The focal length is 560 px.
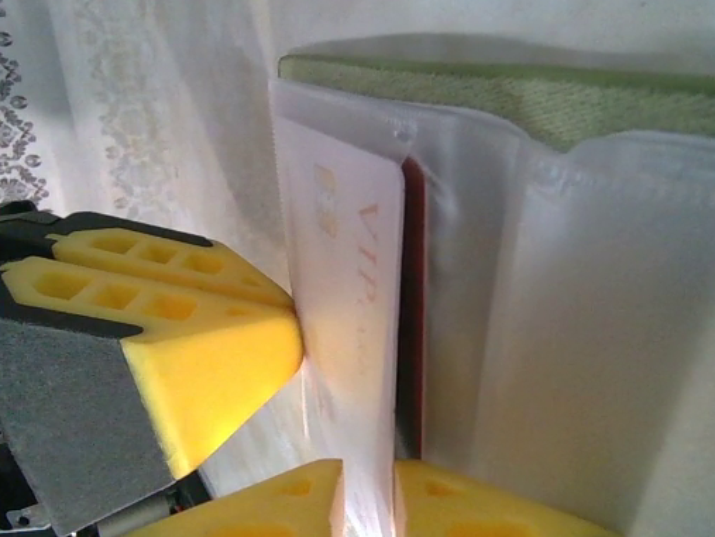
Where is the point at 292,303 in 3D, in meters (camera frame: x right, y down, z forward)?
(-0.016, 0.008, 0.134)

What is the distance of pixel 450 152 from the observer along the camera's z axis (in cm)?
8.0

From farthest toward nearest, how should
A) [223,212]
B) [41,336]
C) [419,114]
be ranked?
[223,212] → [41,336] → [419,114]

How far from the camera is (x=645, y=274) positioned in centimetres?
6.2

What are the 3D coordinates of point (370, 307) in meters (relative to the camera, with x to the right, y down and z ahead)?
(0.002, 0.007, 0.096)

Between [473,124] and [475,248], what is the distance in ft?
0.06

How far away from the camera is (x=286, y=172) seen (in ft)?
0.39

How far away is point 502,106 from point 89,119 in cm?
44.1

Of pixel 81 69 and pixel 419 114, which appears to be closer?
pixel 419 114

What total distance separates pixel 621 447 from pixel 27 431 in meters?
0.11

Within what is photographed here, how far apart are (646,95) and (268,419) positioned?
17.2 cm

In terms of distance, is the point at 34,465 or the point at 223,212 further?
the point at 223,212

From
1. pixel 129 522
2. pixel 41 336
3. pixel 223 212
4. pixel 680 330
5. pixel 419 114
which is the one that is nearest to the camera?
pixel 680 330

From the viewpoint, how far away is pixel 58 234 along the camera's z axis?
13.9cm

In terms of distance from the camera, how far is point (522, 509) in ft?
0.23

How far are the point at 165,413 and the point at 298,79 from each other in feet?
0.25

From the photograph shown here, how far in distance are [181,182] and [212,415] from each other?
0.461 ft

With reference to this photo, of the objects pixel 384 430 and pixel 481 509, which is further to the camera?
pixel 384 430

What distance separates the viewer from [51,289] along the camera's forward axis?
119mm

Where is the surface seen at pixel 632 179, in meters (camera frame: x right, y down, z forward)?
(0.030, -0.010, 0.061)

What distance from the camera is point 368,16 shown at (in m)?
0.10

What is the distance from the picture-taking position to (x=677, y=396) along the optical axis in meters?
0.06

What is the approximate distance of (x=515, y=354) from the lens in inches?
3.17
